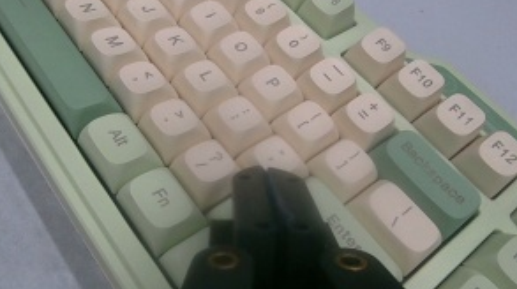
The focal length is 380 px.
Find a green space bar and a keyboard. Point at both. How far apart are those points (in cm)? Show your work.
Green space bar: pixel (74, 92), depth ≈ 11.9 cm
Keyboard: pixel (172, 81), depth ≈ 13.1 cm
Gap in the image plane ≈ 2.9 cm
Depth gap = 13.1 - 11.9 = 1.2 cm
Distance = sqrt(gap in the image plane^2 + depth gap^2) = sqrt(2.9^2 + 1.2^2) = 3.1 cm
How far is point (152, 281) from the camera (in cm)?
10.2
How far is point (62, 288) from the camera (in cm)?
11.8
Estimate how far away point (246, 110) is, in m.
0.125
